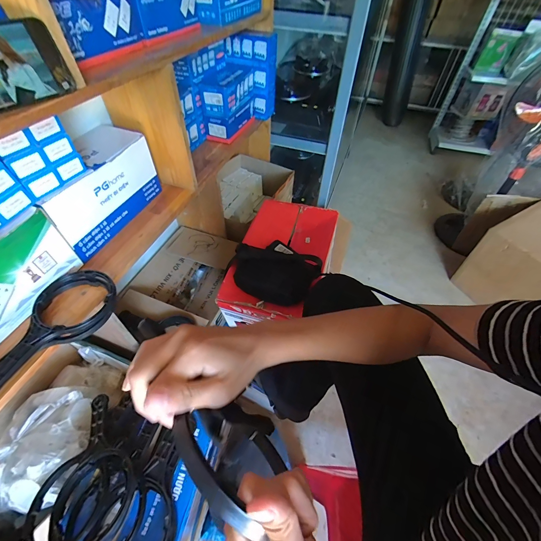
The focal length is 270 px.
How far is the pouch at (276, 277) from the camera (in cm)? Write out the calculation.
Opposite edges: (230, 263), (322, 263)
Physical span ≈ 22.4 cm
Span in pixels = 322 - 230 = 92 px
Distance from the camera = focal length × physical span / span in pixels = 270 × 22.4 / 92 = 65.7 cm
